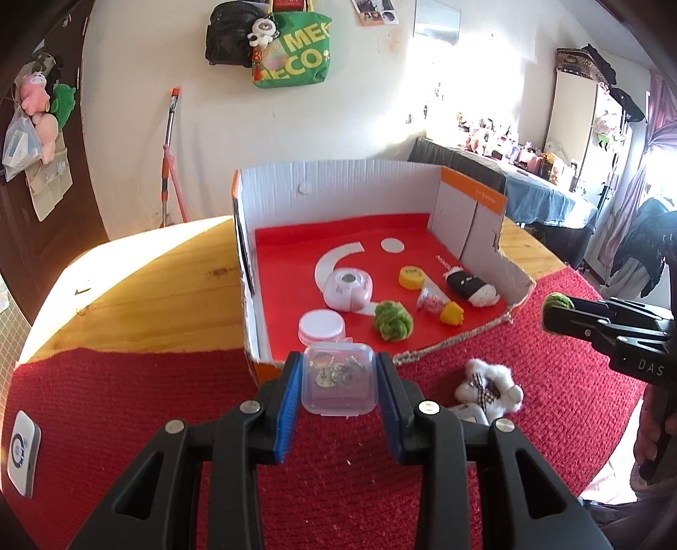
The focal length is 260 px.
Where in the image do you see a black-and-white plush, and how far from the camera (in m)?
(472, 289), 0.246 m

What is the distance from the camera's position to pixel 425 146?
1.138m

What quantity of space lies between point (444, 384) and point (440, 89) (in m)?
1.514

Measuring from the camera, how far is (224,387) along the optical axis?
0.181 meters

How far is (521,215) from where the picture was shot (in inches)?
34.09

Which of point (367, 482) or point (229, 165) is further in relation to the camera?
point (229, 165)

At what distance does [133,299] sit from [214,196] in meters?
1.106

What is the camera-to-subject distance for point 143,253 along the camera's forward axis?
1.058 ft

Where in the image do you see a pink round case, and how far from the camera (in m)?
(348, 290), 0.234 m

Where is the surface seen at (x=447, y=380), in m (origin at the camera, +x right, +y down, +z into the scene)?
(0.092, 0.073, 0.197)

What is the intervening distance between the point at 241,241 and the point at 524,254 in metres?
0.456

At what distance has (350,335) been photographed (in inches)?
8.74

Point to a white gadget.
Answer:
[22, 453]

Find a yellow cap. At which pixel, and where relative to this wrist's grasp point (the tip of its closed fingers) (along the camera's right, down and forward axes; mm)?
[411, 277], offset (80, -52, 145)

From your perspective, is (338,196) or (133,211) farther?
(133,211)

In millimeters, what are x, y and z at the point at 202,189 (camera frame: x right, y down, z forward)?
(-690, -530, 1112)

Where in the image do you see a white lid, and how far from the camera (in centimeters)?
(321, 329), 20.9 centimeters

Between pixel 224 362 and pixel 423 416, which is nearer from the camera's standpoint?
pixel 423 416

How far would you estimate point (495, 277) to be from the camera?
27.2cm

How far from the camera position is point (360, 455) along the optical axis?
151 millimetres

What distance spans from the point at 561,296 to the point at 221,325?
0.970 feet

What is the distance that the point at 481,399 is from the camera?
0.167m

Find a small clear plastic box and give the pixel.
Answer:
(339,383)
